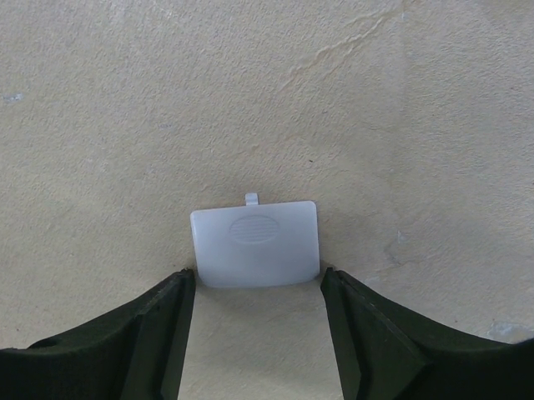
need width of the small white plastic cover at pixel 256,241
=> 5.0 centimeters
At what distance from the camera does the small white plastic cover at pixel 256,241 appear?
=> 14.7 centimeters
